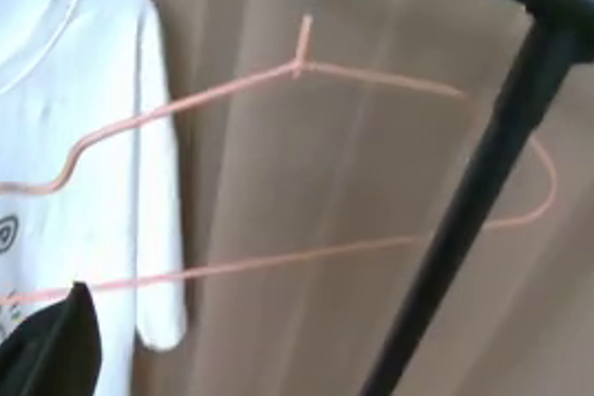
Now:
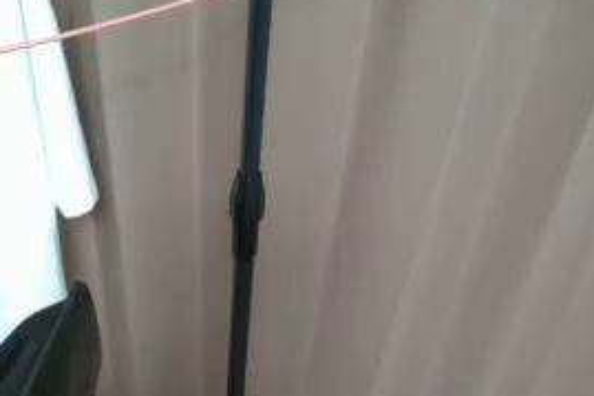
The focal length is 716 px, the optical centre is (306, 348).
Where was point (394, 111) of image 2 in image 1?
[547, 351]
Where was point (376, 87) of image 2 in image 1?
[534, 321]
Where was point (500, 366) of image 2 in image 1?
out of view
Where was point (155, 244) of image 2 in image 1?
[234, 374]
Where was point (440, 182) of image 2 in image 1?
out of view
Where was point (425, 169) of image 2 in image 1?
out of view
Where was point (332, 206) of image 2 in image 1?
out of view
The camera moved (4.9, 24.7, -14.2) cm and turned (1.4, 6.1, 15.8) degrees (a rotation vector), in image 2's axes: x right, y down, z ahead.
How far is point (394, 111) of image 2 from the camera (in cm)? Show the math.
In image 1: (547, 351)
Lens distortion: small
With the camera's turn undone = (547, 351) rotated by (-1.4, -6.1, -15.8) degrees = (460, 314)
Parallax in y = 314 - 111 = 203 px
Pixels from centre = 314 - 348 = -34 px
Depth = (focal length · move down - pixels from centre · move ahead) / parallax = (716 · 24.7 - (-34) · (-14.2)) / 203 = (17685.2 - 482.8) / 203 = 17202.4 / 203 = 84.7 cm
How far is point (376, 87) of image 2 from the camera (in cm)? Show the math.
In image 1: (534, 321)
Lens distortion: small
With the camera's turn undone = (534, 321) rotated by (-1.4, -6.1, -15.8) degrees = (440, 290)
Parallax in y = 290 - 87 = 203 px
Pixels from centre = 290 - 348 = -58 px
Depth = (focal length · move down - pixels from centre · move ahead) / parallax = (716 · 24.7 - (-58) · (-14.2)) / 203 = (17685.2 - 823.6) / 203 = 16861.6 / 203 = 83.1 cm
